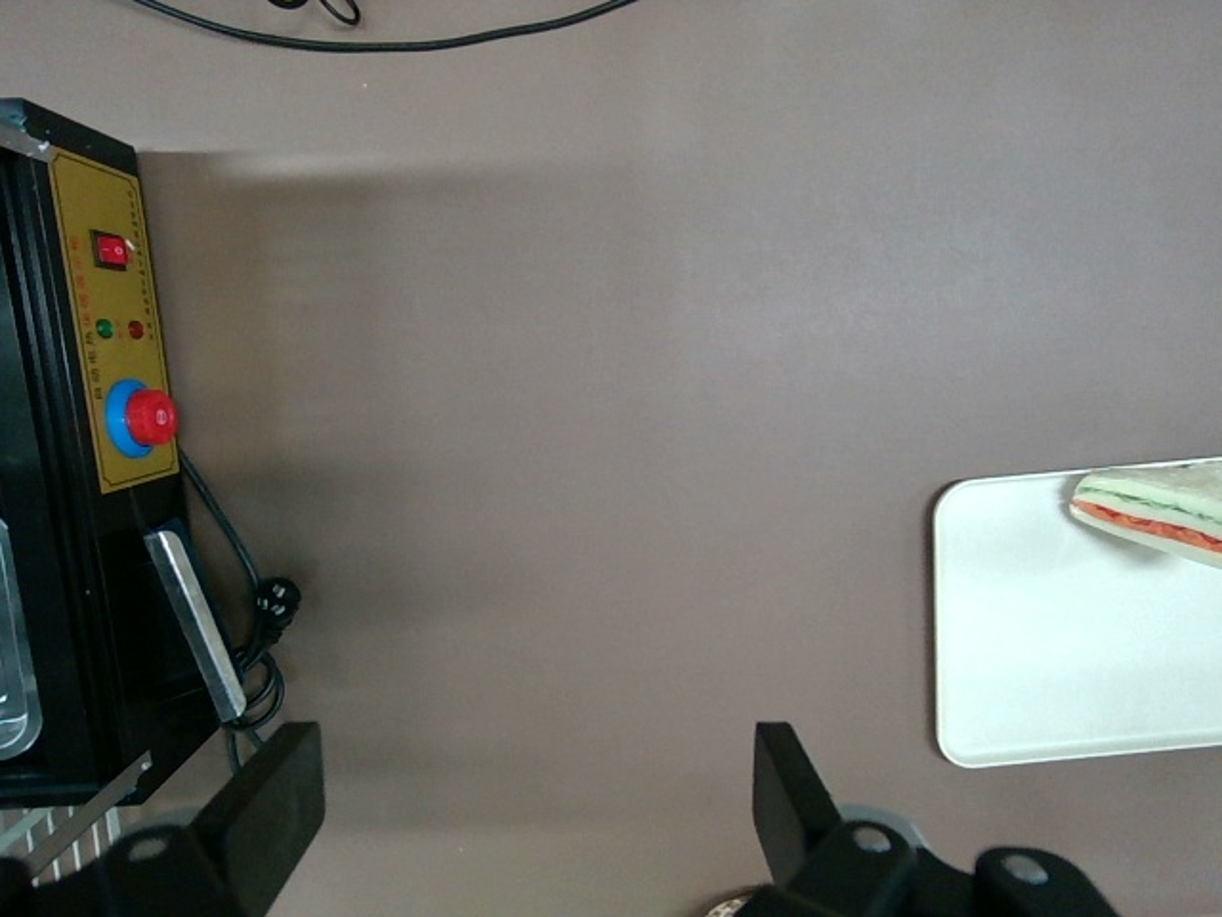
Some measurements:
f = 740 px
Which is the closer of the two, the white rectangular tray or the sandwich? the sandwich
